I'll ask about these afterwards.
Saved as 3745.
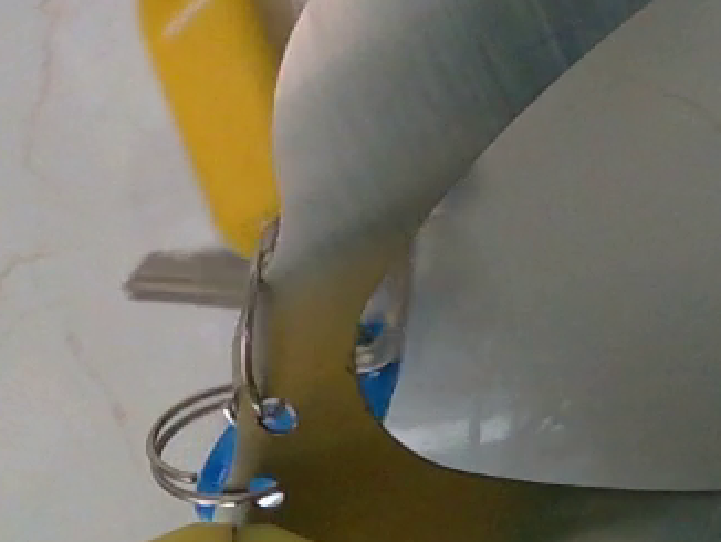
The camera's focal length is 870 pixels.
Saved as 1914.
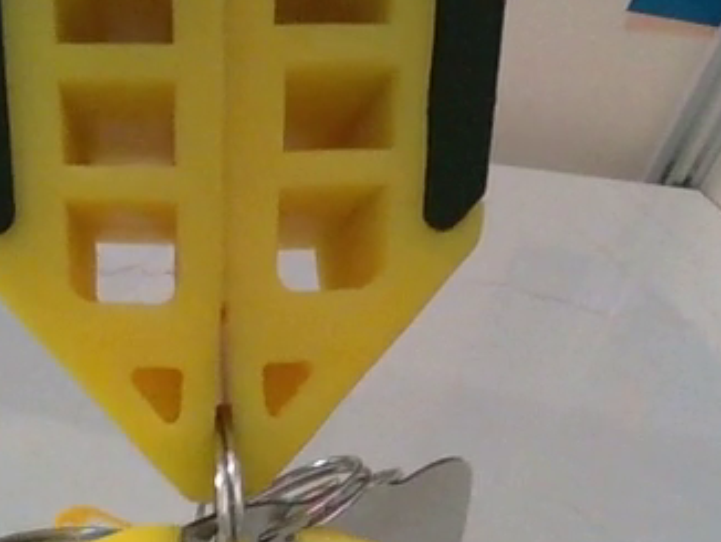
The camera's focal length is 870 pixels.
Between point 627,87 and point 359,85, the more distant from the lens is point 627,87.
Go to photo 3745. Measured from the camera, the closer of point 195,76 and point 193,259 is point 195,76.
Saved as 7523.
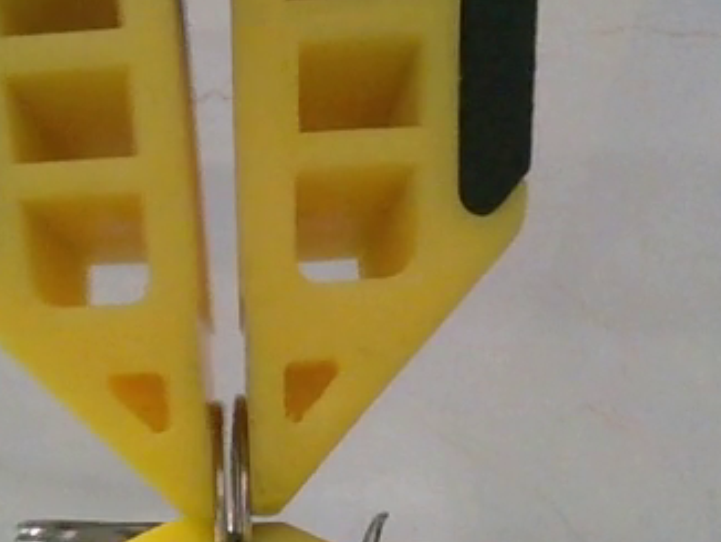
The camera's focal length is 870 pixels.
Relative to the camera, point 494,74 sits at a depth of 78 millimetres.
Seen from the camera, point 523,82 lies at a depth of 78 millimetres.
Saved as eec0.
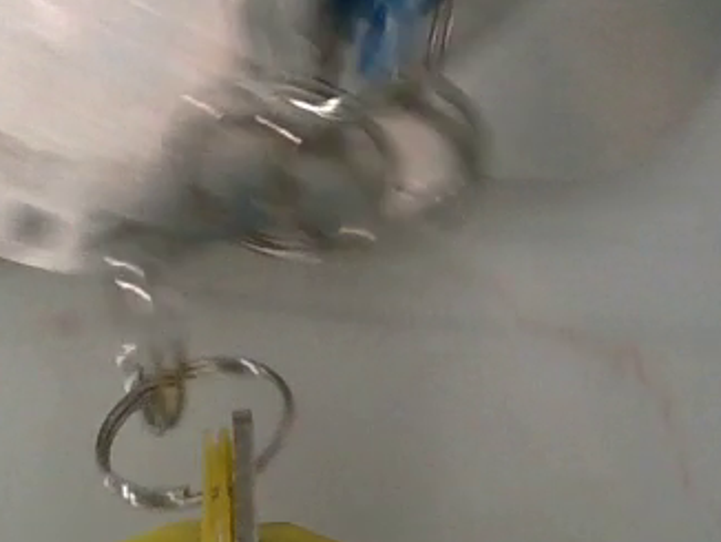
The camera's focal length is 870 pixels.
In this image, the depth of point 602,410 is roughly 124 millimetres.
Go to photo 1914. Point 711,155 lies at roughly 873 millimetres from the camera.
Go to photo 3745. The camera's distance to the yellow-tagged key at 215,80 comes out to 120 millimetres.
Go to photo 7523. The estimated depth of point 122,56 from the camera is 72 millimetres.
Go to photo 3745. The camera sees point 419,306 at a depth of 131 millimetres.
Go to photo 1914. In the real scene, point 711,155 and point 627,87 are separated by 112 millimetres, point to point.
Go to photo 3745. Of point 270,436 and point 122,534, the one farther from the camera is point 122,534.
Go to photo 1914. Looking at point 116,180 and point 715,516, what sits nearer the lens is point 116,180.
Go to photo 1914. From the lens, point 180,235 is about 80 millimetres away.
